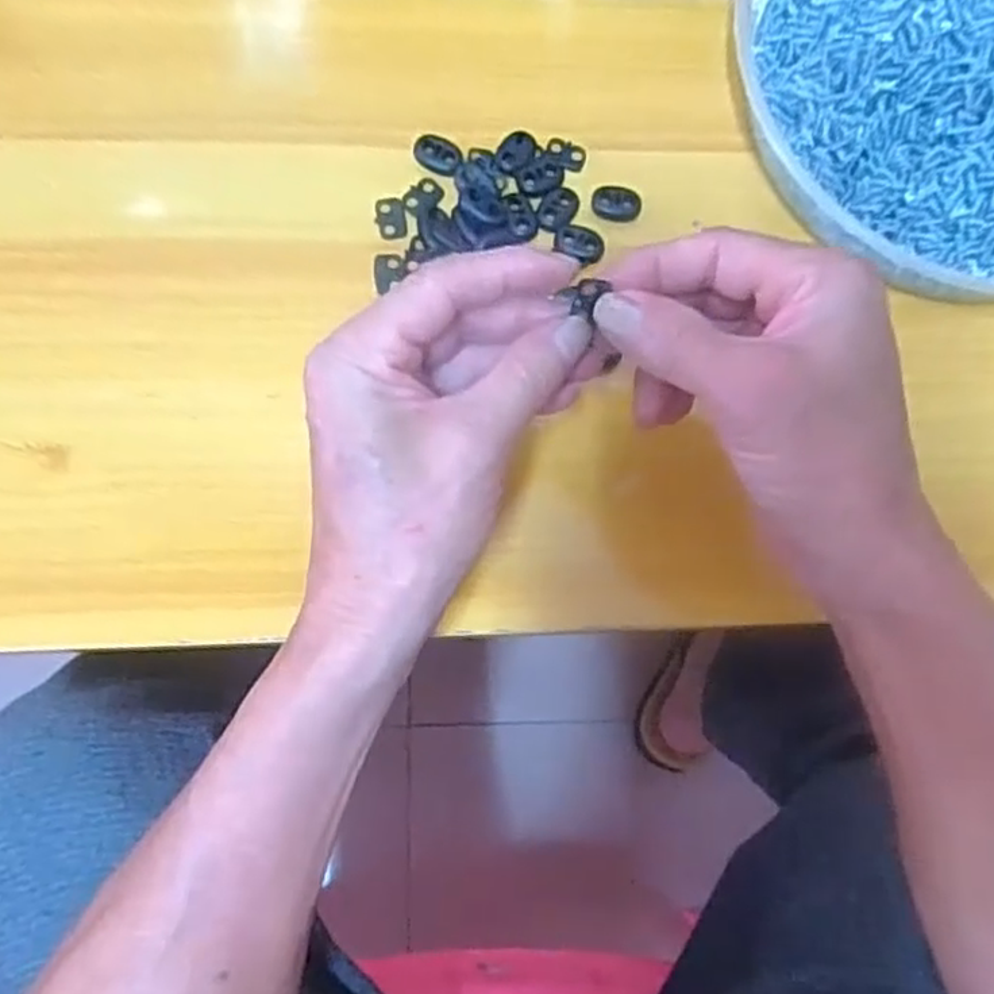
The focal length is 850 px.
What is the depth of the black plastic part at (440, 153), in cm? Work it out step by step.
Edge pixels: (415, 141), (458, 168)
Actual size ≈ 2.2 cm
Size in pixels = √((458 − 415)² + (168 − 141)²) = 51 px
Depth = focal length × actual size ÷ size in pixels = 850 × 2.2 ÷ 51 = 36.7 cm
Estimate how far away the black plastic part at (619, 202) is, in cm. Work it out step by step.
Edge pixels: (590, 204), (642, 204)
Actual size ≈ 2.3 cm
Size in pixels = 642 − 590 = 52 px
Depth = focal length × actual size ÷ size in pixels = 850 × 2.3 ÷ 52 = 37.6 cm
